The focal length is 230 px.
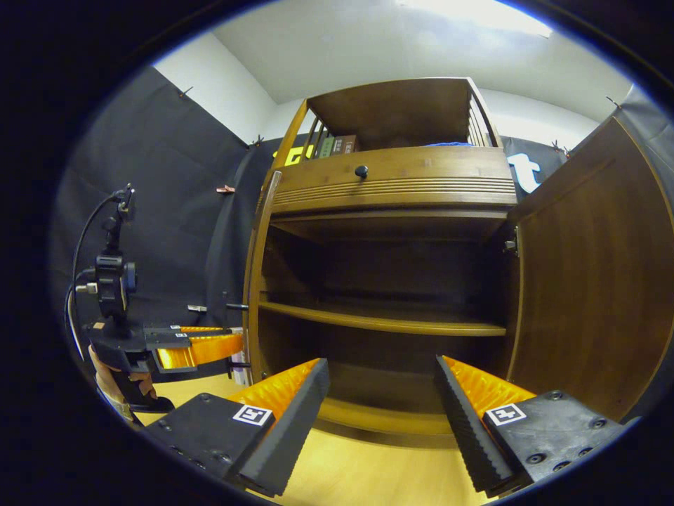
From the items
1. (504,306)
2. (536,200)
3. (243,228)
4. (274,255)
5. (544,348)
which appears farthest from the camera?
(243,228)

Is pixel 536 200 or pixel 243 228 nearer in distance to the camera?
pixel 536 200

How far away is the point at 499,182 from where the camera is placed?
0.298 meters

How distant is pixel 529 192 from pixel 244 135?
1877mm

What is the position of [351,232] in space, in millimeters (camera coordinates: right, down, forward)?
(37, -59, 585)

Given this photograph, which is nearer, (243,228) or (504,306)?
(504,306)

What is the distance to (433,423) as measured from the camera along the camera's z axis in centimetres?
32.5

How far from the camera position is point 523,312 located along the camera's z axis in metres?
0.227

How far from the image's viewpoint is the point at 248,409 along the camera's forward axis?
2.70 inches

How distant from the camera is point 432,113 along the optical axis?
0.605 meters

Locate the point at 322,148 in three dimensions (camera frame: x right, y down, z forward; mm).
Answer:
(-70, -438, 760)

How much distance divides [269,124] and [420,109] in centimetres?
155.2

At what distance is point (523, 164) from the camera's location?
72.5cm

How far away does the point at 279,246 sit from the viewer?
590 mm

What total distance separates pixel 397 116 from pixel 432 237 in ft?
1.767

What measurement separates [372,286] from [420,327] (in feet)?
1.178

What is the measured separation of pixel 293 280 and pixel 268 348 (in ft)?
0.756

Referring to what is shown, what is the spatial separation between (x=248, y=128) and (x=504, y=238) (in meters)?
1.872

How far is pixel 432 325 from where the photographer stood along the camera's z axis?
0.339 m

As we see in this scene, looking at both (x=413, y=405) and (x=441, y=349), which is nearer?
(x=413, y=405)

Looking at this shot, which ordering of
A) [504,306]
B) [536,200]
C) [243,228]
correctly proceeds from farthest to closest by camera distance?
1. [243,228]
2. [504,306]
3. [536,200]

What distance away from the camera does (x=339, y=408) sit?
16.98 inches

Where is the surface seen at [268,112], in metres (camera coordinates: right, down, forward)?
(-0.701, -1.422, 1.616)
